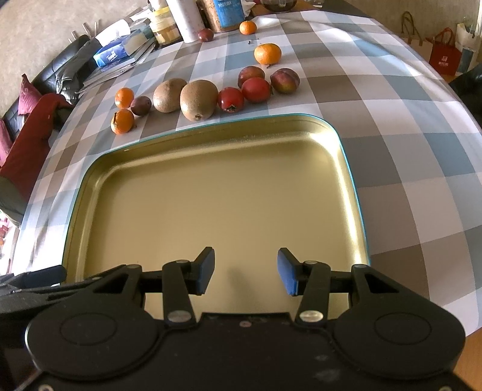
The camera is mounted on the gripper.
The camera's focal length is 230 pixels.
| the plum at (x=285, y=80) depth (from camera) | 253 mm. |
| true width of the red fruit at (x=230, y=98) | 33 mm. |
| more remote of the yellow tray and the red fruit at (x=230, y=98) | The red fruit. |
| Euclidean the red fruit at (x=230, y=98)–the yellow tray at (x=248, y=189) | 122 mm. |
